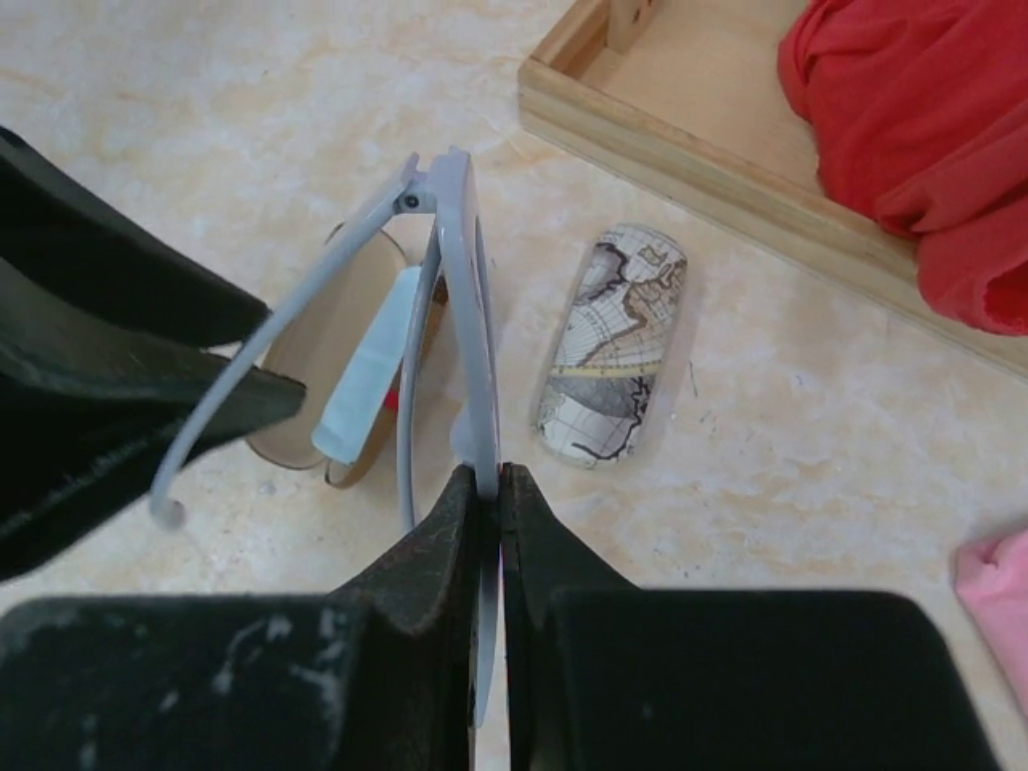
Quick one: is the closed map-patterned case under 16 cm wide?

Yes

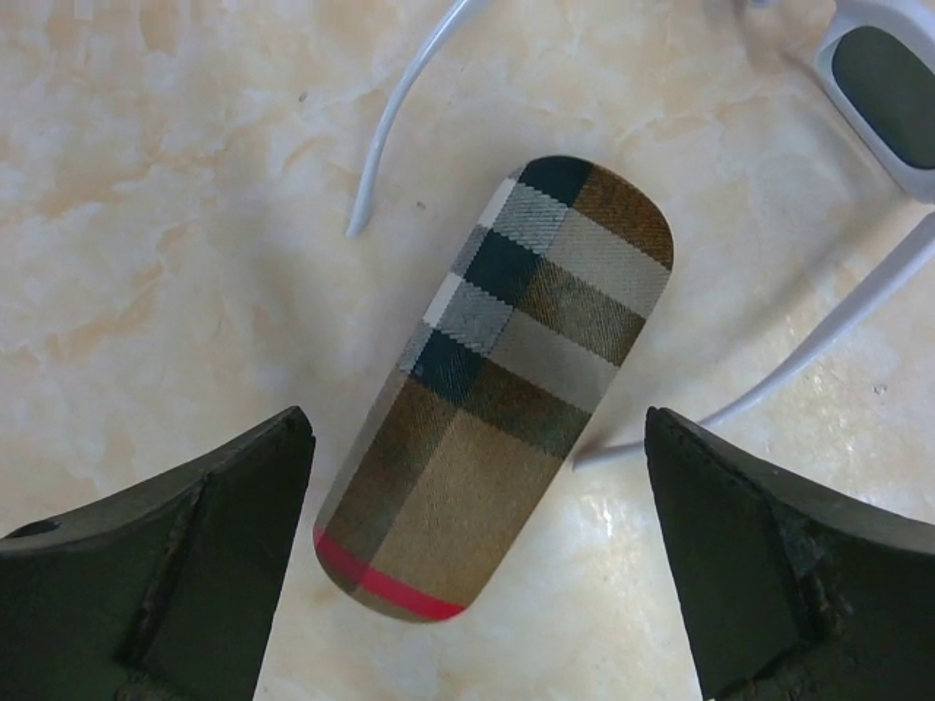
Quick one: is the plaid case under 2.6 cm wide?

No

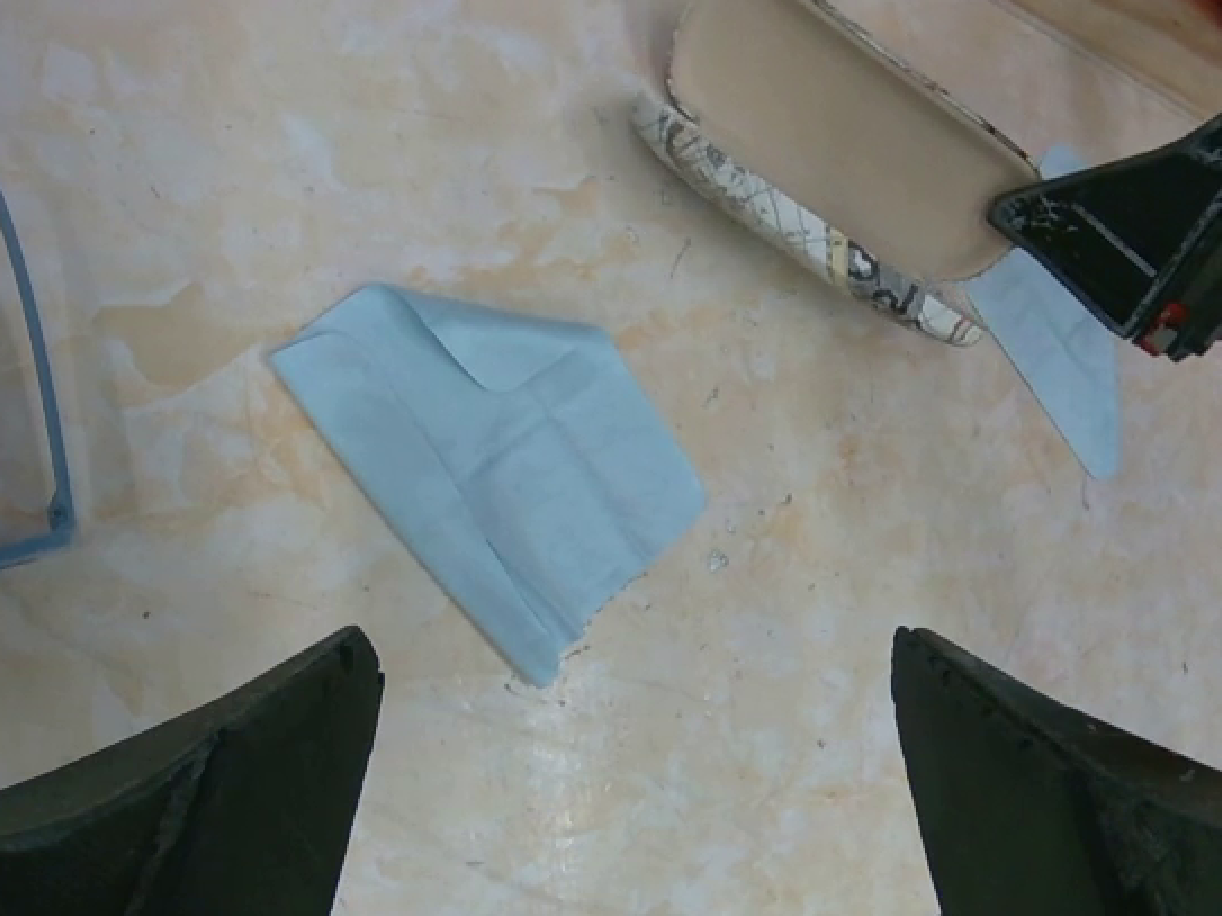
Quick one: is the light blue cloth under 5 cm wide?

No

